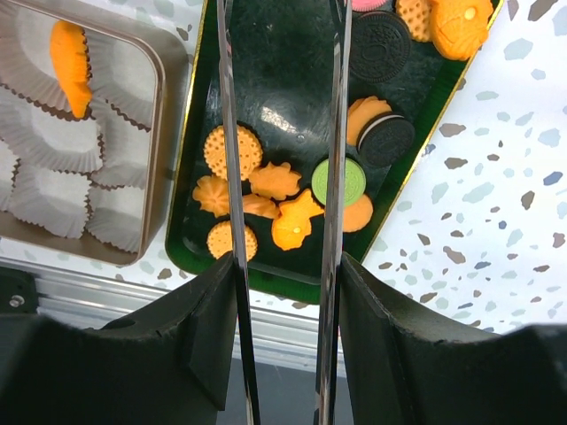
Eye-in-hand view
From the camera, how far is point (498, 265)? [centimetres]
Maybe 35.4 centimetres.
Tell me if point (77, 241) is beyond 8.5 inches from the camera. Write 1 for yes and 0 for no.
1
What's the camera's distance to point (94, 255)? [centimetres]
Around 29.4 centimetres.
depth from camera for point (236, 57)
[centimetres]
25.6 centimetres, roughly.
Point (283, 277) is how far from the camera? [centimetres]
Point (283, 277) sits about 36.5 centimetres away.
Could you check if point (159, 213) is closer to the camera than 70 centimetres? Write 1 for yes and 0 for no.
1
